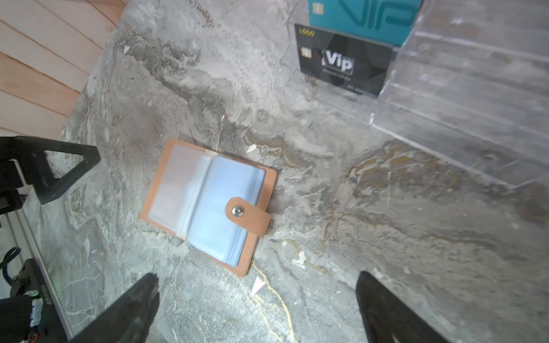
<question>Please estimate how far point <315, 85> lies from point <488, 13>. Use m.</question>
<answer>About 0.143 metres, straight-line.</answer>
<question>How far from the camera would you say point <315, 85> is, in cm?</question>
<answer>22.3 centimetres or so.</answer>
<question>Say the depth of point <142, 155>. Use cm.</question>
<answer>Roughly 30.1 centimetres.</answer>
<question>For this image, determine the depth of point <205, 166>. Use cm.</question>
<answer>I'd say 23.6 centimetres.</answer>
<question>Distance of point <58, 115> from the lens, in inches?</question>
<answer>I'd say 17.3 inches.</answer>
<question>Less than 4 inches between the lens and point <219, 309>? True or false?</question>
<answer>False</answer>
